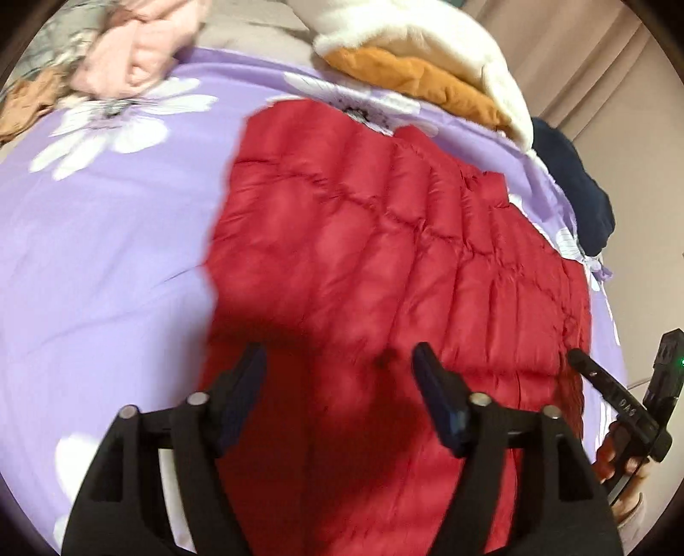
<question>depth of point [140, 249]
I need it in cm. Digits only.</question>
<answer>13.8</answer>
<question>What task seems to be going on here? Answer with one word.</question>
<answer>Folding</answer>
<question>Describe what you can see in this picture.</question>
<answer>Your gripper's two dark fingers are over a red quilted garment laid out on a purple sheet with white flowers, with other fabric items piled at the far side and a hand holding another black gripper-like device at the right.</answer>
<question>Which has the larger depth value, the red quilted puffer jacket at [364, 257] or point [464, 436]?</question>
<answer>red quilted puffer jacket at [364, 257]</answer>
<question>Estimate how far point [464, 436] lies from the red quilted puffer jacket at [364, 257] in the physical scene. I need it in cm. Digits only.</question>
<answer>11.0</answer>
